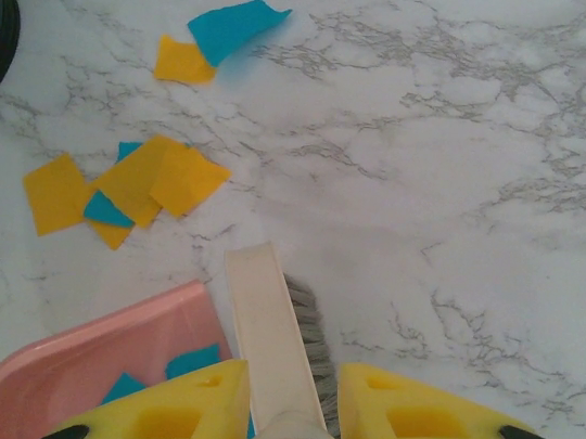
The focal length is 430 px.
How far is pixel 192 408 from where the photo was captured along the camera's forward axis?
0.071 metres

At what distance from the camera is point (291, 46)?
317 millimetres

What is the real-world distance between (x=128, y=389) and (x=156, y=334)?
33mm

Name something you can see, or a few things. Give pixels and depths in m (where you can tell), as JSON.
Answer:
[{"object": "cream hand brush", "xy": [269, 335]}, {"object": "dustpan", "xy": [87, 366], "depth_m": 0.243}]

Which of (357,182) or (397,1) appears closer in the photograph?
(357,182)

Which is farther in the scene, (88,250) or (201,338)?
(88,250)

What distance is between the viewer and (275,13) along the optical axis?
0.327 meters

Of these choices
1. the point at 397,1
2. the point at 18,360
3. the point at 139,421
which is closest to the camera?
the point at 139,421

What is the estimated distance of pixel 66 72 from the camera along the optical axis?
0.330 metres

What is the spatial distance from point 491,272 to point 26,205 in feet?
0.996

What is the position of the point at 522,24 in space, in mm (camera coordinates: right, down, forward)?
(164, -140, 303)

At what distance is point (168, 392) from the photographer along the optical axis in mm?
74

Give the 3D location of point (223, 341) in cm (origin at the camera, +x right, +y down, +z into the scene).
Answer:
(-4.0, 7.0, 24.5)

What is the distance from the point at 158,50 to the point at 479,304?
11.32 inches

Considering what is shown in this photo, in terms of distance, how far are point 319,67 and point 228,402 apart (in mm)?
276

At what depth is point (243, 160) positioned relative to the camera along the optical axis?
28.7 centimetres

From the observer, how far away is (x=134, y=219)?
0.910 feet

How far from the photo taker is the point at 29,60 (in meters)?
0.339
